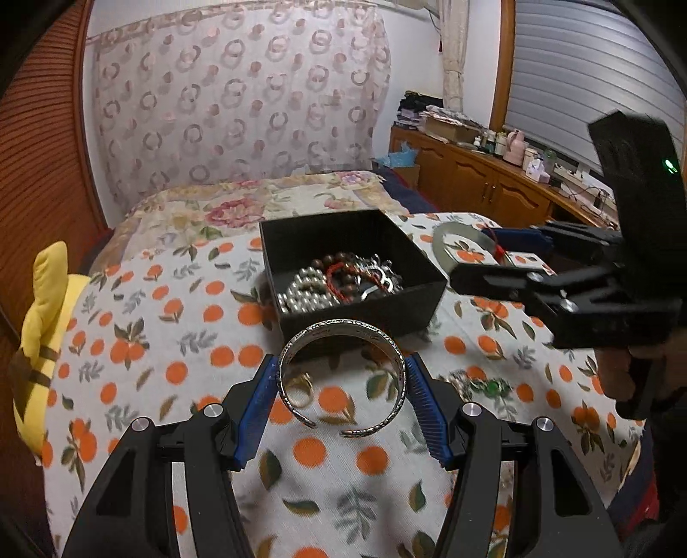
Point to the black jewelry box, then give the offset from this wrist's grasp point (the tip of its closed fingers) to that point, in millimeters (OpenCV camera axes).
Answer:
(412, 296), offset (51, -32, 58)

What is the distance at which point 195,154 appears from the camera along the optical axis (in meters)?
1.526

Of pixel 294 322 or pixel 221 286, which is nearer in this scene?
pixel 294 322

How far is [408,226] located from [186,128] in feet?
6.217

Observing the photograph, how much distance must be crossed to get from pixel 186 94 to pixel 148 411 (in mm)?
2029

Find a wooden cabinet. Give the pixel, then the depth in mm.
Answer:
(481,180), 1331 mm

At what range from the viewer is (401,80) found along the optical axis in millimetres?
1665

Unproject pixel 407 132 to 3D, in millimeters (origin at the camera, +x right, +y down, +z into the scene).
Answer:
(518, -1289, 1811)

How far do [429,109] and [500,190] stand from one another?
0.832m

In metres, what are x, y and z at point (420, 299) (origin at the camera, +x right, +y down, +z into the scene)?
(0.058, 0.006, 0.194)

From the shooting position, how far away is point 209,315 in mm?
223

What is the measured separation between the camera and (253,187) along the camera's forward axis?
119.3 cm

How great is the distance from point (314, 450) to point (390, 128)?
2424 mm

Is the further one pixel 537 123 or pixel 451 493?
pixel 537 123

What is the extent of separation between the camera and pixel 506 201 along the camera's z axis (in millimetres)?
1203

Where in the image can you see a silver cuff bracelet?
(344,326)

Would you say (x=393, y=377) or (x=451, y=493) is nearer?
(x=451, y=493)

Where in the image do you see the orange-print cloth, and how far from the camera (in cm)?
(180, 344), 19.6 cm

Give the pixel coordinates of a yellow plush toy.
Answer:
(41, 318)

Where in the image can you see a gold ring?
[301, 389]

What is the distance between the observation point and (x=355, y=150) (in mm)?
1970

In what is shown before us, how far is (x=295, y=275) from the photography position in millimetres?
270

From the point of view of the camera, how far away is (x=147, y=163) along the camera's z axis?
1376 millimetres
